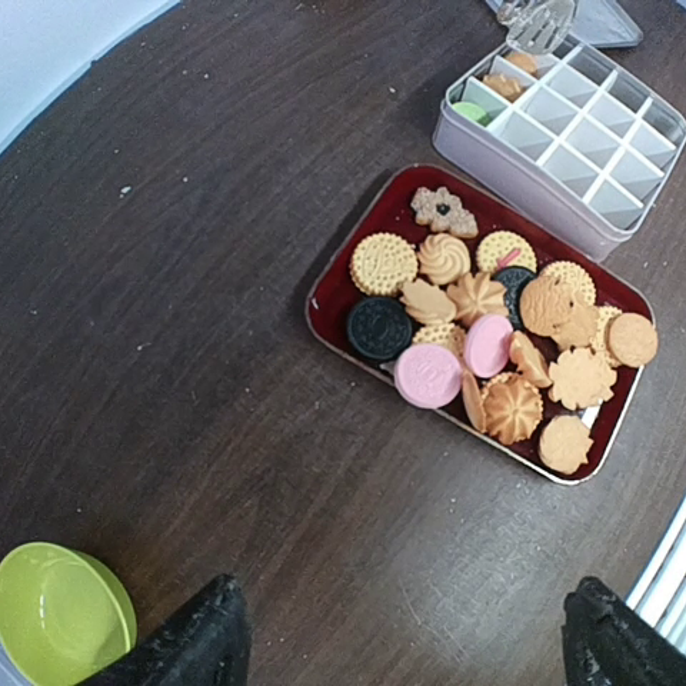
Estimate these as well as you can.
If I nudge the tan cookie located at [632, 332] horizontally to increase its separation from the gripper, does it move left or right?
right
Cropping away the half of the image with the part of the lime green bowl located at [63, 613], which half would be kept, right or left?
right
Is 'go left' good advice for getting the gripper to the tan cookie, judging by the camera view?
no
